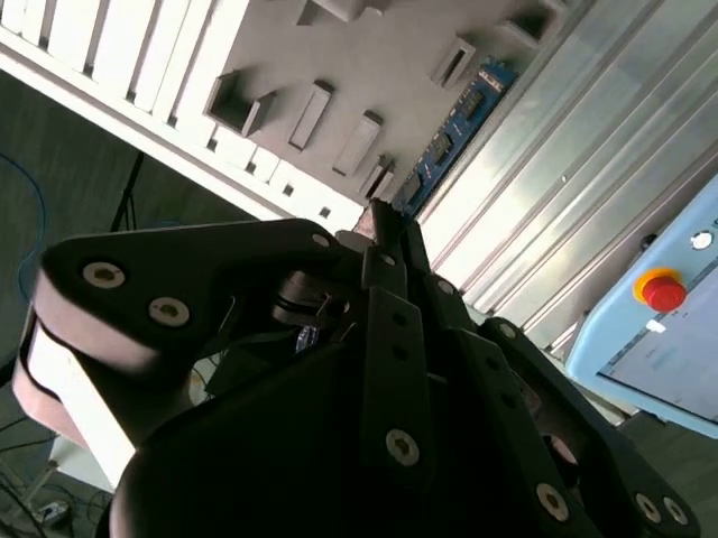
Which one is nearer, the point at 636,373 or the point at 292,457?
the point at 292,457

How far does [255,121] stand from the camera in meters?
0.353

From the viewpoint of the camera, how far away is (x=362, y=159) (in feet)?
1.264

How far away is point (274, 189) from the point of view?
0.419 m

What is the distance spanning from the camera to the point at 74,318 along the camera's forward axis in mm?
69

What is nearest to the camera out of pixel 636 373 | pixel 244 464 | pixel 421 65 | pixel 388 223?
pixel 244 464

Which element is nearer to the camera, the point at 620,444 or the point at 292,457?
the point at 292,457

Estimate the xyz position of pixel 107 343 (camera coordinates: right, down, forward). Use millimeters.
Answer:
(-39, 12, 69)

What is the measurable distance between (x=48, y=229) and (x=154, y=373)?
173.4cm

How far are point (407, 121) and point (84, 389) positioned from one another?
338mm

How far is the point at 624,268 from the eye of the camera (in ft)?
1.364

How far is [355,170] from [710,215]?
0.936 ft

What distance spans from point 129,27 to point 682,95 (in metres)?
0.444

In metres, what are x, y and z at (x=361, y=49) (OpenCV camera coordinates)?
(0.003, -0.167, 0.343)

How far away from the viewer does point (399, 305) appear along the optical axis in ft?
0.336

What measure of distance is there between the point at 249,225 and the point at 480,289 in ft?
1.217

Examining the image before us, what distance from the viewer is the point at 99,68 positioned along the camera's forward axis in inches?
14.99

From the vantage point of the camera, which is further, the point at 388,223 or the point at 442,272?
the point at 442,272

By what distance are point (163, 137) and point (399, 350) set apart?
0.390 m

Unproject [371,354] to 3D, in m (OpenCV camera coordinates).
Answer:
(0.003, 0.017, 0.083)

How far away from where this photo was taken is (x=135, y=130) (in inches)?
15.84

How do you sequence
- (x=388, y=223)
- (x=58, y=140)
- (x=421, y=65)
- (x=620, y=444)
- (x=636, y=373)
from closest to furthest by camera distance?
(x=620, y=444) < (x=388, y=223) < (x=421, y=65) < (x=636, y=373) < (x=58, y=140)

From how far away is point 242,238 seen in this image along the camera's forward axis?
4.02 inches
